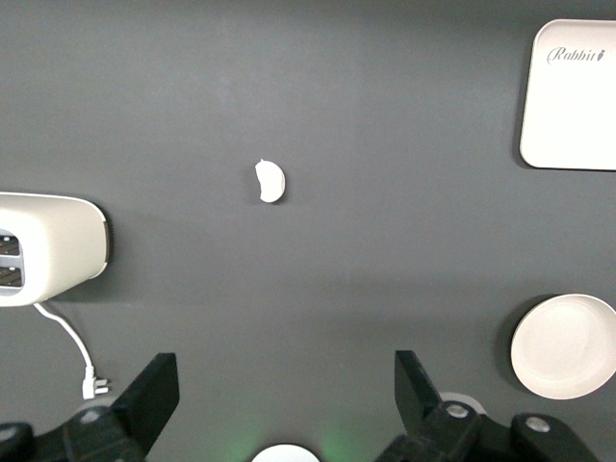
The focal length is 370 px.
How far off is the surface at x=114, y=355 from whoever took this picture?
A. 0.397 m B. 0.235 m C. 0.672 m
C
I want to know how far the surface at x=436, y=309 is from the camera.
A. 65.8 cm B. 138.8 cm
A
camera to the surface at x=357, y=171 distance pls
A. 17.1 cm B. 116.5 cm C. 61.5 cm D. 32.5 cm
C
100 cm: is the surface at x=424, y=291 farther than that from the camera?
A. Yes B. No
B
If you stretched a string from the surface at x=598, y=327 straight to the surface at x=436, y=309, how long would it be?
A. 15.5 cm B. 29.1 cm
B
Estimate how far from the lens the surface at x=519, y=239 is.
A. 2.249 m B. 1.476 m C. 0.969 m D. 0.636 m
D
